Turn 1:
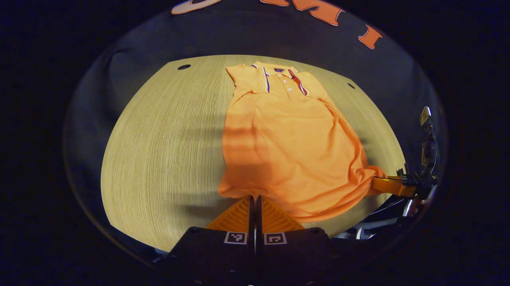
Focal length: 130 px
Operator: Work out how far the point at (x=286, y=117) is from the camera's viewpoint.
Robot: 10.2 in
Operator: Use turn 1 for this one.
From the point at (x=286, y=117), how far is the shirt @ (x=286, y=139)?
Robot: 2.5 in
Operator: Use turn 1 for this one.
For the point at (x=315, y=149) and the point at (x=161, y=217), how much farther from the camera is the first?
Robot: 3.7 in
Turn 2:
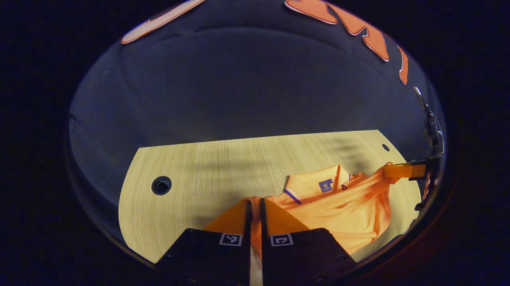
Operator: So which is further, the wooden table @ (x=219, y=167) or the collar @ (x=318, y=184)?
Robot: the wooden table
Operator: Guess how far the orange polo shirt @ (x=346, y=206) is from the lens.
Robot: 7.2 in
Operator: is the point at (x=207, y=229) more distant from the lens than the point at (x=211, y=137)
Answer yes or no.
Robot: no
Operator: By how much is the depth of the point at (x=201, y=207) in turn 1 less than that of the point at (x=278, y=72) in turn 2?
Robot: 2.1 in
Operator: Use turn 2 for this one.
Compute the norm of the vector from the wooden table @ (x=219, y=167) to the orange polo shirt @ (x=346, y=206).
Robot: 12.0 in
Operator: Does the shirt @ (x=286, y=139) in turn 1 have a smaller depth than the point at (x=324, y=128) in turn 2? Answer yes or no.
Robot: yes
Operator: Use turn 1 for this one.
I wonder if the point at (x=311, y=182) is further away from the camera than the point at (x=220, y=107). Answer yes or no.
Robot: no
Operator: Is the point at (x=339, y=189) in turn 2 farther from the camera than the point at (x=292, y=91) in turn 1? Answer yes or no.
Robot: no
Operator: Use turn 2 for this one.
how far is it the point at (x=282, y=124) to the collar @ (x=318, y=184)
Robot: 7.8 in
